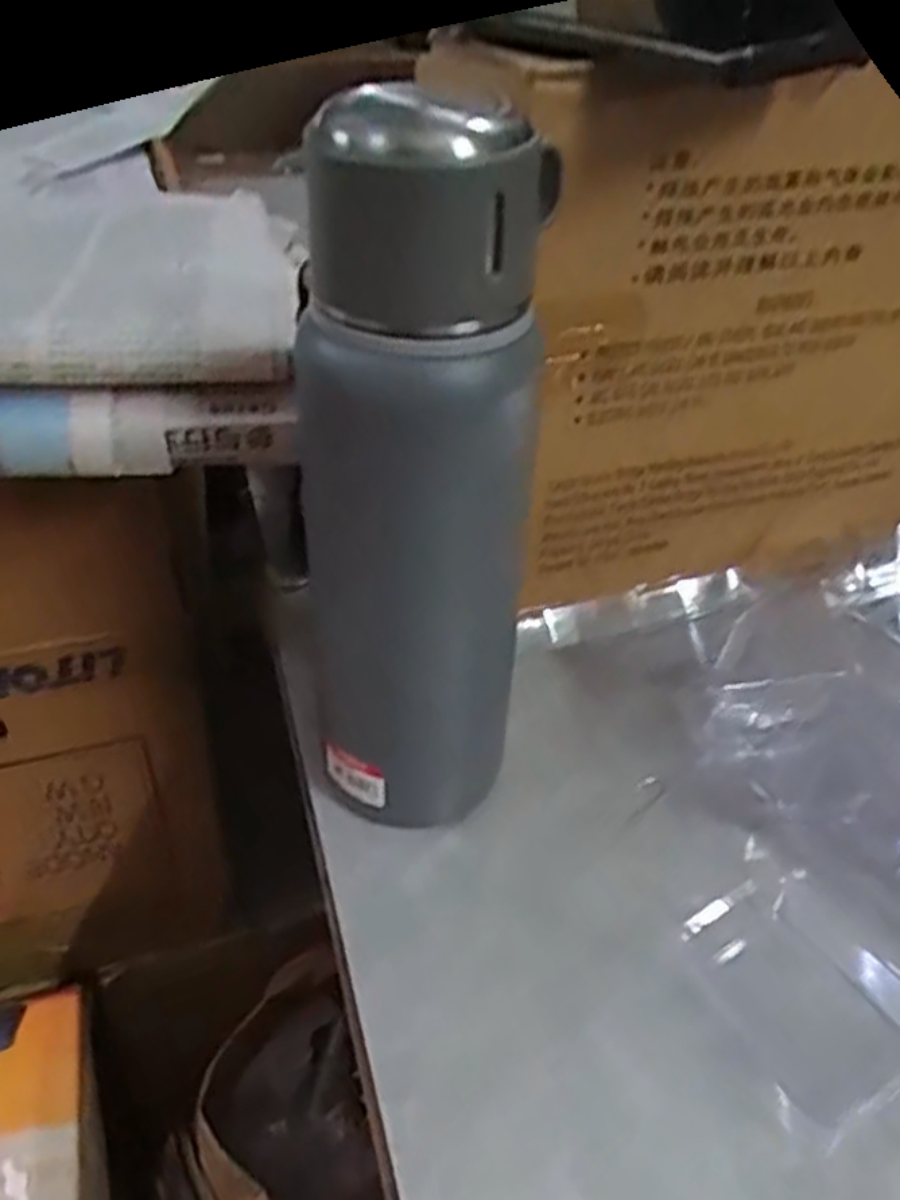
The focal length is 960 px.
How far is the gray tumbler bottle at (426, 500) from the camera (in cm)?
35.4
